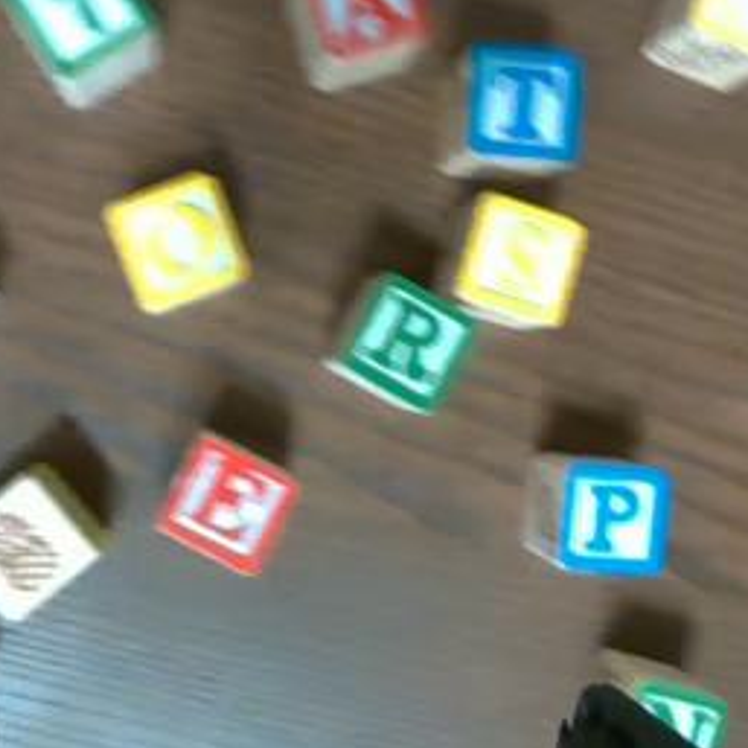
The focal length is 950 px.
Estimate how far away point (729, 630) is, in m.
0.305
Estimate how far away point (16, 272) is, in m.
0.280
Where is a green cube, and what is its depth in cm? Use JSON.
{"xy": [408, 341], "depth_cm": 26.1}
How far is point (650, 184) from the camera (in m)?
0.295
